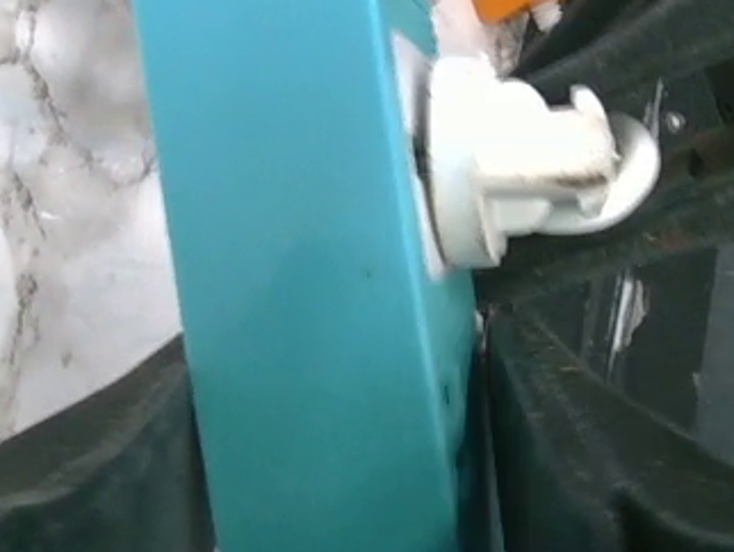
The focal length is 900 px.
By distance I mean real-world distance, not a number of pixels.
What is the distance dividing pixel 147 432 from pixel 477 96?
5.9cm

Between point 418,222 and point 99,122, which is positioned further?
point 99,122

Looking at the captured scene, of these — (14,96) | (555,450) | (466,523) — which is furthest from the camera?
(14,96)

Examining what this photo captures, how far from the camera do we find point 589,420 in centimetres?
9.6

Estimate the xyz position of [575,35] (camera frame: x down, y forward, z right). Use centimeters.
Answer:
(-4.8, 17.4, 4.2)

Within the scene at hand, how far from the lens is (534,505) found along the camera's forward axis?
104 mm

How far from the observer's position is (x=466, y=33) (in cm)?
42.0

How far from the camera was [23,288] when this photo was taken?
31.7 centimetres

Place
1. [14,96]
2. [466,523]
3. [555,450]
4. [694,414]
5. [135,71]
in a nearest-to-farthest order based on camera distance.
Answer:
[555,450], [466,523], [14,96], [135,71], [694,414]

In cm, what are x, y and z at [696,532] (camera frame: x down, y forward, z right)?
(1.5, 5.3, 1.9)

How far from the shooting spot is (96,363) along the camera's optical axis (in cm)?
32.5

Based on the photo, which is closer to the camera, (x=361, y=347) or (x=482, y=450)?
(x=361, y=347)

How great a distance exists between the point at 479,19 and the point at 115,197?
19.7cm

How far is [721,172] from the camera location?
14.6 centimetres

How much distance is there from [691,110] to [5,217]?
0.355 m

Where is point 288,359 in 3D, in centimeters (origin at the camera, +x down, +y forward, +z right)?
(1.0, 11.0, -0.9)

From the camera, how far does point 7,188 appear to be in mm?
318

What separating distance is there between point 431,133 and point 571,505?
0.052 m

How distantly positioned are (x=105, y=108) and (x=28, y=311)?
80 millimetres

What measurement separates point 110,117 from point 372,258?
0.256 metres

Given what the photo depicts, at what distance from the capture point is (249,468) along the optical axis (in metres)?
0.114

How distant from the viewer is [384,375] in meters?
0.108
